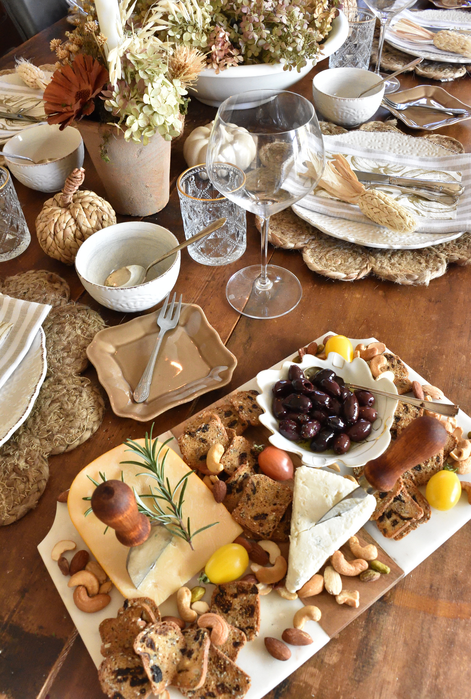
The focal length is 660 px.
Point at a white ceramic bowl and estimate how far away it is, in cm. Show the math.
Position in the image: (262, 72)
Edges: (192, 96), (348, 34)
Size in the image = sqrt((348 - 192)^2 + (96 - 34)^2) = 168 px
Real size: about 20.8 cm
Distance from the camera = focal length * real size / size in the image = 660 * 20.8 / 168 = 81.7 cm
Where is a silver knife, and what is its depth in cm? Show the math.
Position in the image: (394, 463)
Edges: (315, 523), (440, 424)
Size in the image = sqrt((440 - 315)^2 + (523 - 424)^2) = 159 px
Real size: about 10.9 cm
Distance from the camera = focal length * real size / size in the image = 660 * 10.9 / 159 = 45.2 cm
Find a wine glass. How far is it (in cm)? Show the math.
Position in the image: (264, 182)
Edges: (262, 316), (266, 89)
Size in the image = sqrt((266 - 262)^2 + (316 - 89)^2) = 227 px
Real size: about 20.4 cm
Distance from the camera = focal length * real size / size in the image = 660 * 20.4 / 227 = 59.3 cm
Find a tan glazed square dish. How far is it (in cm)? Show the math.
Position in the image: (174, 363)
Edges: (96, 372), (231, 352)
Size in the image = sqrt((231 - 96)^2 + (372 - 352)^2) = 136 px
Real size: about 12.9 cm
Distance from the camera = focal length * real size / size in the image = 660 * 12.9 / 136 = 62.6 cm
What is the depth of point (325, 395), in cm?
54.7
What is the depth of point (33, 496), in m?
0.550
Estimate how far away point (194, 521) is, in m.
0.511
